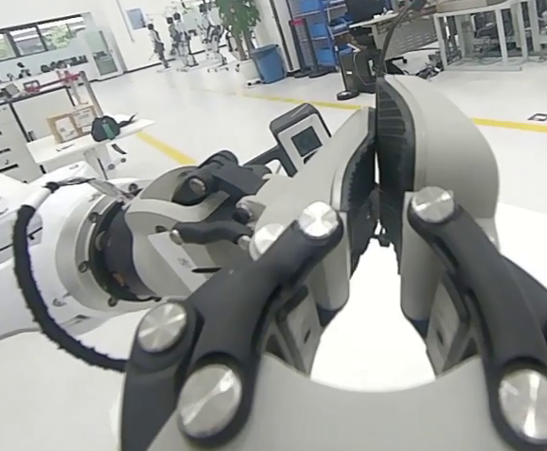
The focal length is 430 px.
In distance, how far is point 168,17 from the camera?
6936 mm

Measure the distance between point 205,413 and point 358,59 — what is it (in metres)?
4.259

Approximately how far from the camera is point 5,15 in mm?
6820

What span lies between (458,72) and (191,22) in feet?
15.796

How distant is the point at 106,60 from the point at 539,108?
697.8 cm

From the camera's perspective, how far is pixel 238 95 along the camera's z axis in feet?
17.371

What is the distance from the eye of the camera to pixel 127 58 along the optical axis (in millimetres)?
7404

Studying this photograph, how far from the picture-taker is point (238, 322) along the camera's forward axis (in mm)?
81

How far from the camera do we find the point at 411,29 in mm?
3983

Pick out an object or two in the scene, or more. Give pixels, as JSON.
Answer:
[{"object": "zip tie", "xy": [391, 29]}]

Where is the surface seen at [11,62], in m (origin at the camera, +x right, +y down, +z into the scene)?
(-3.857, -2.550, 6.995)

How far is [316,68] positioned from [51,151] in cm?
322.2

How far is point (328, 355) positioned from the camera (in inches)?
22.35

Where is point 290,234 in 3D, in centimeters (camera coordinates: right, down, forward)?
(0.4, 0.1, 9.2)

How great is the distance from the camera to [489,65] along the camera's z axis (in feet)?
11.721

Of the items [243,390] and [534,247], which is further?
[534,247]

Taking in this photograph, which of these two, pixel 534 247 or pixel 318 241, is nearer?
pixel 318 241
